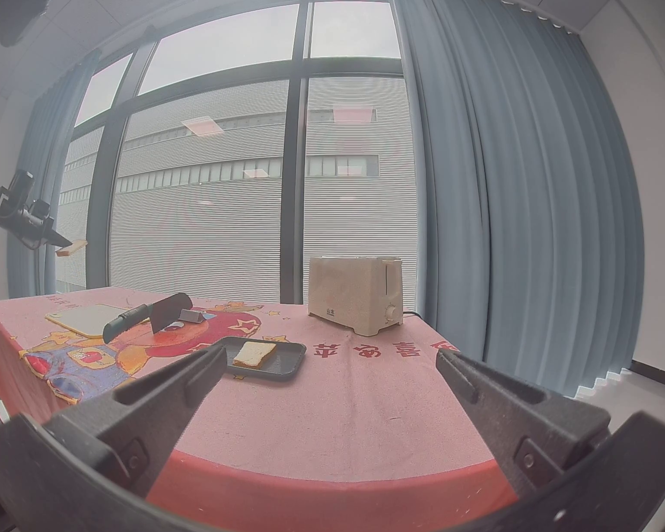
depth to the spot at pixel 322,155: 102 centimeters
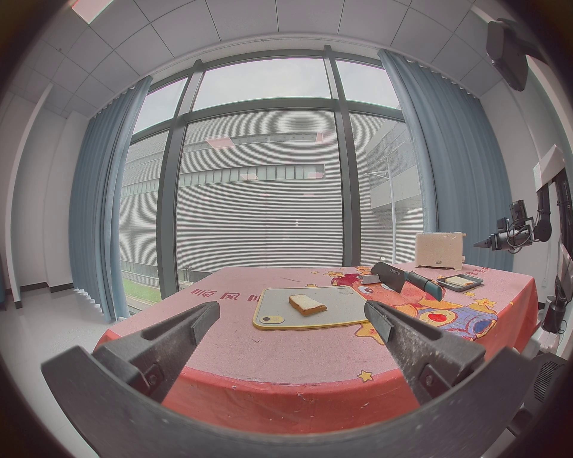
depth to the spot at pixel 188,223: 117 centimeters
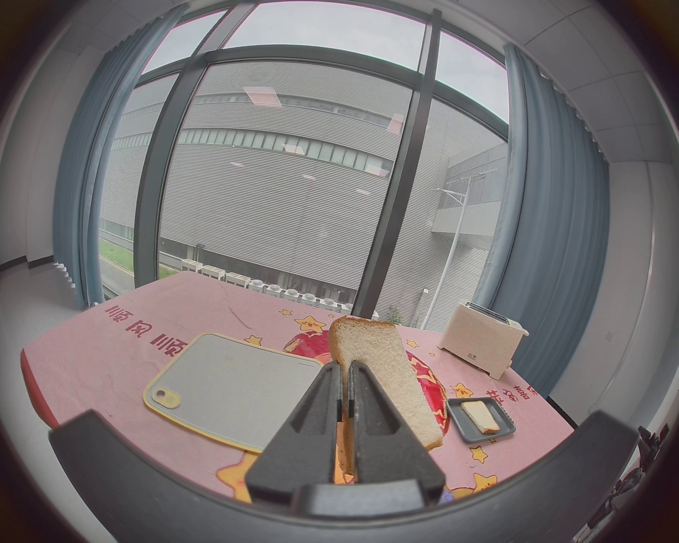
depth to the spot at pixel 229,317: 40 centimeters
